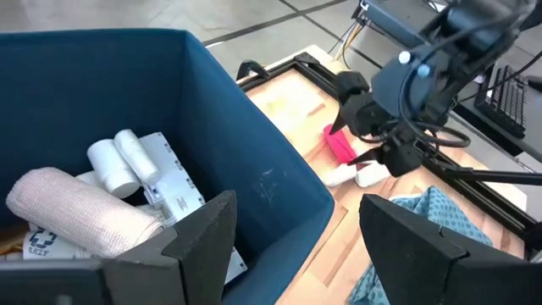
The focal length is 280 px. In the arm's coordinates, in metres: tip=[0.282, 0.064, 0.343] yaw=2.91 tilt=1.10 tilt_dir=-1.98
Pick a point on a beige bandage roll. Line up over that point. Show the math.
Beige bandage roll: pixel (80, 207)
Spot straight below the gripper: below the picture
Gap right in the picture ≈ -0.156 m
Gap up in the picture ≈ 0.093 m
Picture right, in the arm's axes = (cos(yaw), sin(yaw)) = (cos(2.91), sin(2.91)) = (-0.973, 0.230)
Picture up, in the arm's axes = (-sin(yaw), cos(yaw)) = (-0.230, -0.973)
Move = gap right × picture right + gap up × picture up = -0.156 × (-0.973, 0.230) + 0.093 × (-0.230, -0.973) = (0.130, -0.126) m
Goal = tip + move = (0.282, 0.064) + (0.130, -0.126) = (0.412, -0.062) m
Distance to move = √(0.130² + (-0.126)²) = 0.181 m
Lined up before the move (within 0.02 m)? 0.181 ≥ 0.02, so no
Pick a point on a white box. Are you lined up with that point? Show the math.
White box: pixel (174, 191)
Spot straight below the gripper: below the picture
Gap right in the picture ≈ -0.068 m
Gap up in the picture ≈ 0.137 m
Picture right, in the arm's axes = (cos(yaw), sin(yaw)) = (cos(2.91), sin(2.91)) = (-0.973, 0.230)
Picture up, in the arm's axes = (-sin(yaw), cos(yaw)) = (-0.230, -0.973)
Move = gap right × picture right + gap up × picture up = -0.068 × (-0.973, 0.230) + 0.137 × (-0.230, -0.973) = (0.035, -0.149) m
Goal = tip + move = (0.282, 0.064) + (0.035, -0.149) = (0.317, -0.085) m
Distance to move = √(0.035² + (-0.149)²) = 0.153 m
Lined up (within 0.02 m)? 0.153 ≥ 0.02, so no
